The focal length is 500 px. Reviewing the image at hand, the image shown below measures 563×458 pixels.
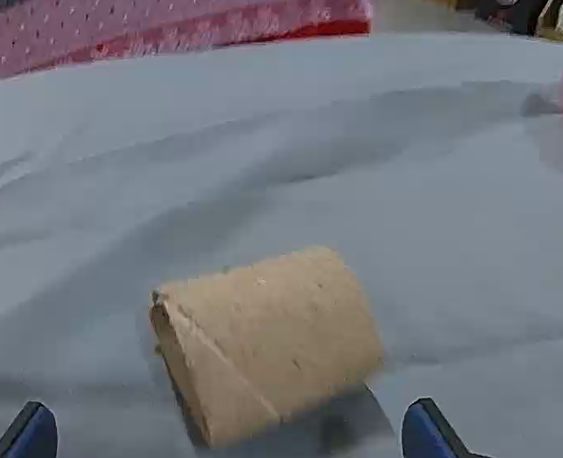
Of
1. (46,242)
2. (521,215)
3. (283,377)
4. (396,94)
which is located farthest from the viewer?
(396,94)

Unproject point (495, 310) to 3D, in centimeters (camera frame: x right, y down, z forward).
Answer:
(8.3, 3.0, 18.0)

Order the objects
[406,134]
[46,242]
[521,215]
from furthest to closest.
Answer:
1. [406,134]
2. [521,215]
3. [46,242]

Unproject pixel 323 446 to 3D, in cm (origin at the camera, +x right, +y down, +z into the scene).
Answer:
(1.4, 6.4, 14.1)

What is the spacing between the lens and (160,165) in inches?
9.04

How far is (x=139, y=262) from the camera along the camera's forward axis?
190mm

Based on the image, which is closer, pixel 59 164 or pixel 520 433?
pixel 520 433

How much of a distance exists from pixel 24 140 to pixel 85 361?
0.498 feet

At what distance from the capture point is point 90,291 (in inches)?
7.06

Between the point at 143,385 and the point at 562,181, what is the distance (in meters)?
0.229

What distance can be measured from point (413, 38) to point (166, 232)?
0.250 m

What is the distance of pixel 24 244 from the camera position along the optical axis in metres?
0.196

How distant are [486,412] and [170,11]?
3.265 feet

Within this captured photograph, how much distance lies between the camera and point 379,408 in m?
0.150

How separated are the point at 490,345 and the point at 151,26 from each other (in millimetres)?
967

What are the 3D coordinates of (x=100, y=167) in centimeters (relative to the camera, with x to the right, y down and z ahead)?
(-8.6, -3.1, 23.0)

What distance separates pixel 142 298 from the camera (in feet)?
0.585

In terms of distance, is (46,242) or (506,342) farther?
(46,242)

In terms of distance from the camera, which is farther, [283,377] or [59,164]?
[59,164]

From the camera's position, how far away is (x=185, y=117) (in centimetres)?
26.0

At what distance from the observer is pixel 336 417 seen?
5.81 inches

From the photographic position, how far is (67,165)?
0.762ft

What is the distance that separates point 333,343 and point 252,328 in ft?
0.076
